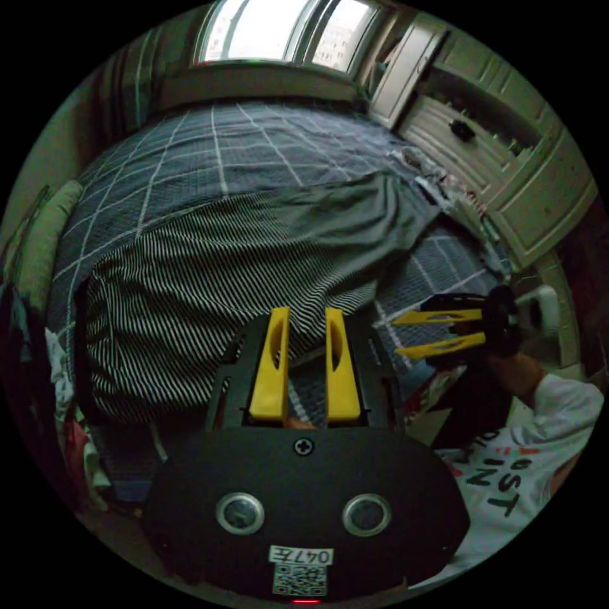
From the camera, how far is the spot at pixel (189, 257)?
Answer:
The depth is 29.5 cm.
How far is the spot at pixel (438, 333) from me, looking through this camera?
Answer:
It's about 39.1 cm away.
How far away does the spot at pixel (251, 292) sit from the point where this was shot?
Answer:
The spot at pixel (251, 292) sits about 30.3 cm away.
